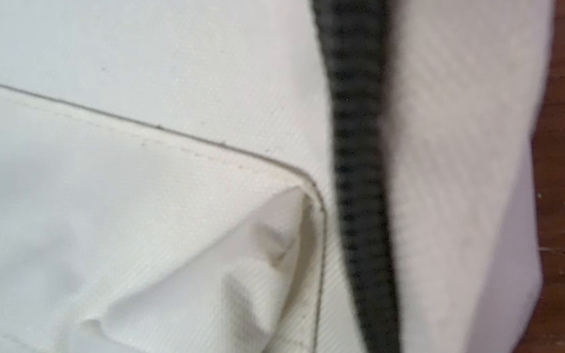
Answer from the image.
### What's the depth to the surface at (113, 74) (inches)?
Around 5.1 in.

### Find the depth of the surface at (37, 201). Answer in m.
Close to 0.144 m.

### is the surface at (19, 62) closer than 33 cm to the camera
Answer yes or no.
Yes

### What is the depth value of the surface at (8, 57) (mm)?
It's roughly 147 mm from the lens.

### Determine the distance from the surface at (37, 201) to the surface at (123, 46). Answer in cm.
Roughly 4.7 cm.

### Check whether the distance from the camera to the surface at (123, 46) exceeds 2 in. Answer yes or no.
Yes

